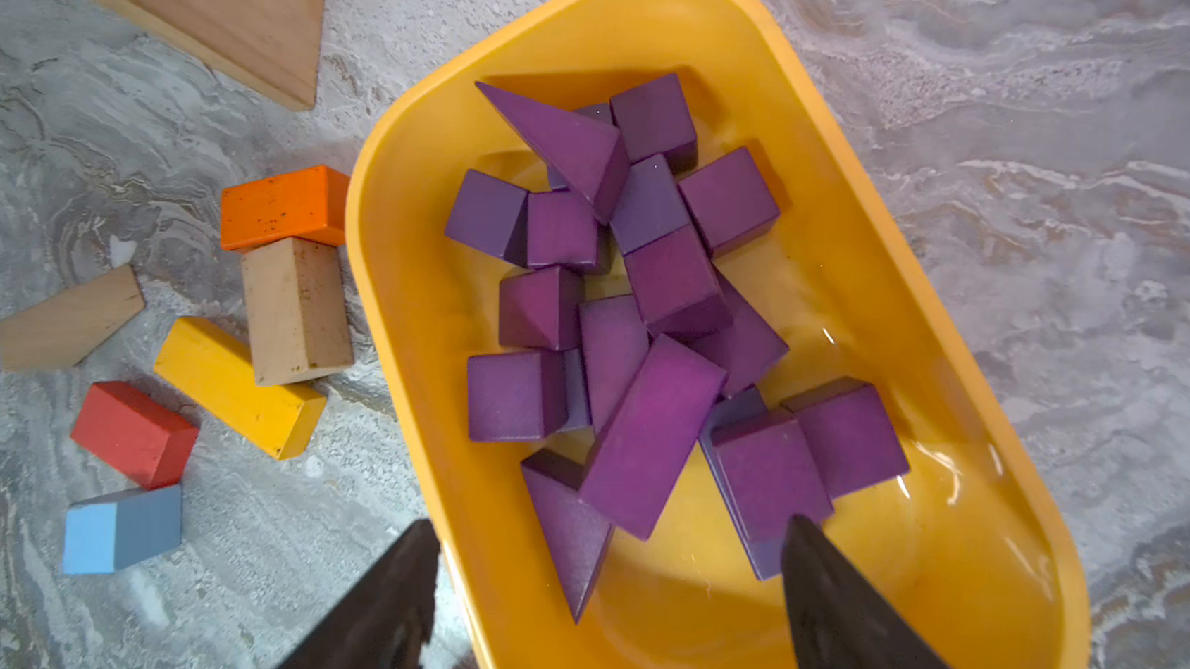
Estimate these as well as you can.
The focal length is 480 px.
Q: Compared with the spot now at the image centre, does the light blue block seen at (125,528) slip out of the picture earlier or later when the camera turns right?
A: Earlier
Q: If you stood behind the camera looking the way it points, which hand would be on the side of the red block seen at (129,432): left or right?
A: Left
